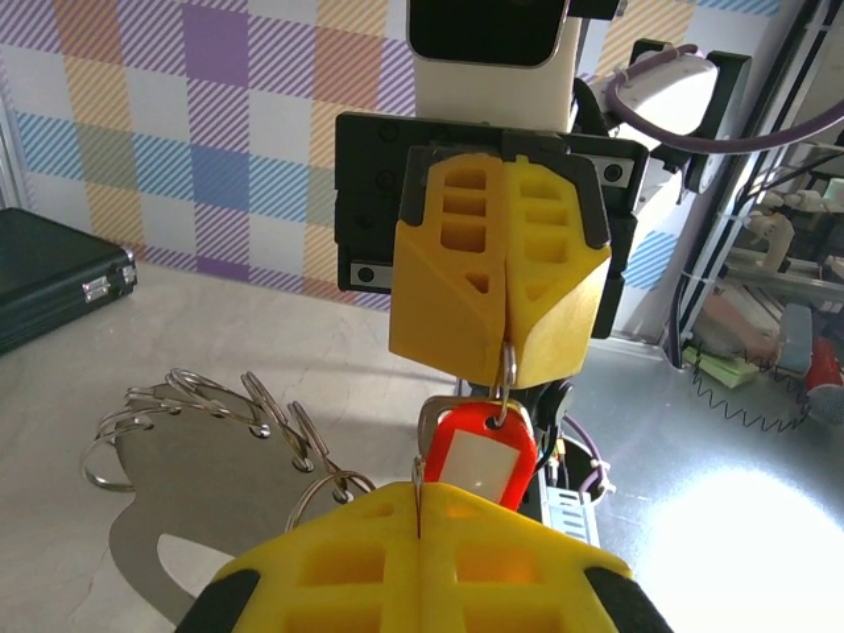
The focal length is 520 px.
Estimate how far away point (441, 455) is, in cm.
10.8
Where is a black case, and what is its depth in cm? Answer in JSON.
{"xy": [62, 273], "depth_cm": 57.5}
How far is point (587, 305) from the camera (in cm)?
11.4
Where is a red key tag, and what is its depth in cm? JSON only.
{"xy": [479, 458], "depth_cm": 10.9}
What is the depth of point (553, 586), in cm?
6.1
